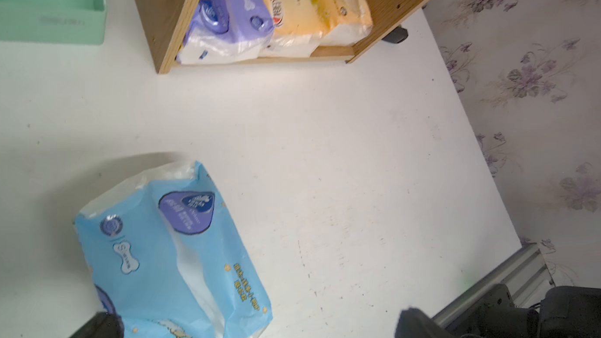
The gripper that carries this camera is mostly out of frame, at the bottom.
Which way should the end effector shift to line up with the pale-yellow pack seen at (299, 26), left or right?
right
How far does the arm still need to advance before the fingertips are even with the pale-yellow pack seen at (299, 26)? (Unit: m)
0.311 meters
How far does the arm still need to advance before the fingertips are even with the light-blue tissue pack seen at (174, 276)? (Unit: m)
0.086 meters
Left or right: where is the light-blue tissue pack seen at (174, 276) relative to the jaws?
left
